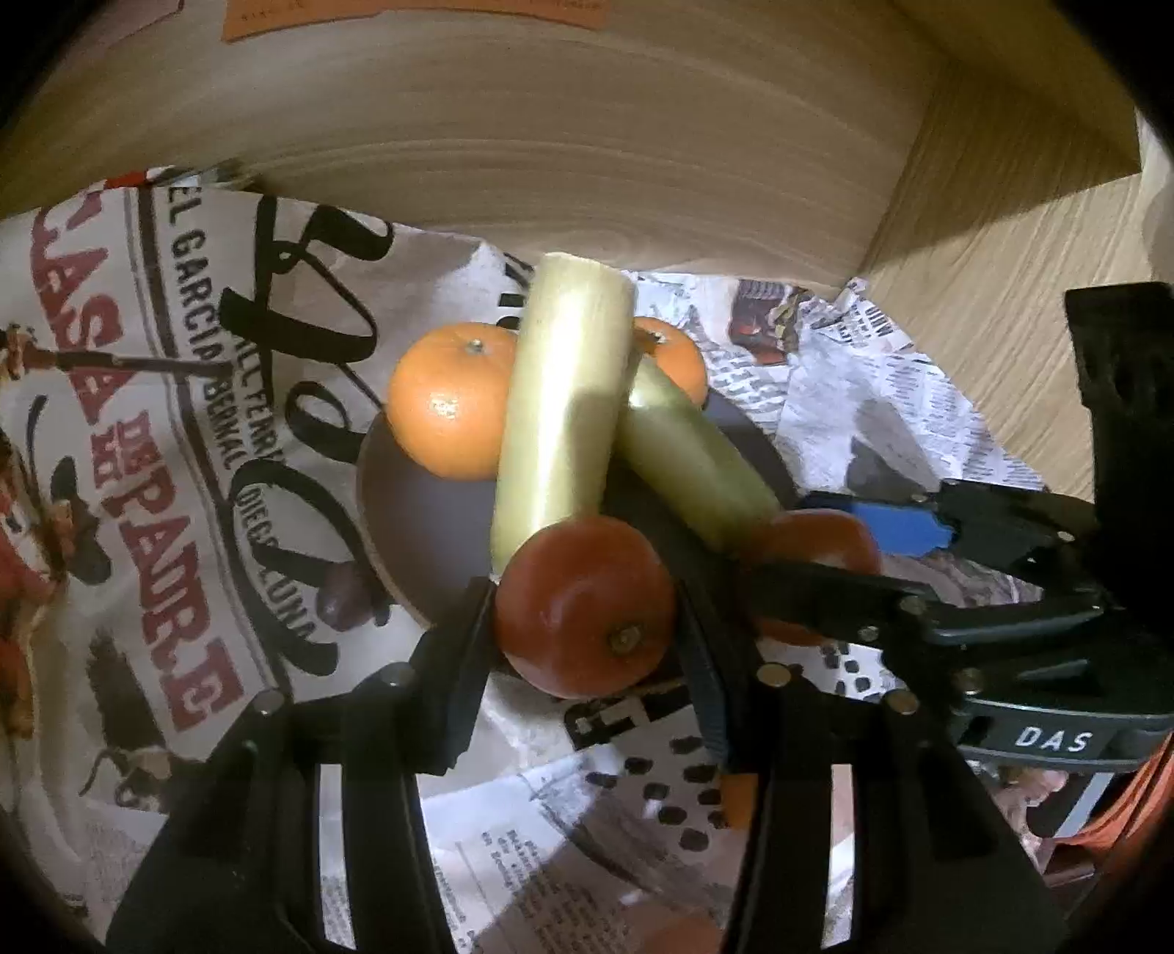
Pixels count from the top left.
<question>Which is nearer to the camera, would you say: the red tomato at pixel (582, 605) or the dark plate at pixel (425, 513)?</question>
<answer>the red tomato</answer>
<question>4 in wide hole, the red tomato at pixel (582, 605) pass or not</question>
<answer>yes</answer>
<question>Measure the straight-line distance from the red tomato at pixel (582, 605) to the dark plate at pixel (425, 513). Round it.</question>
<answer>10 cm</answer>
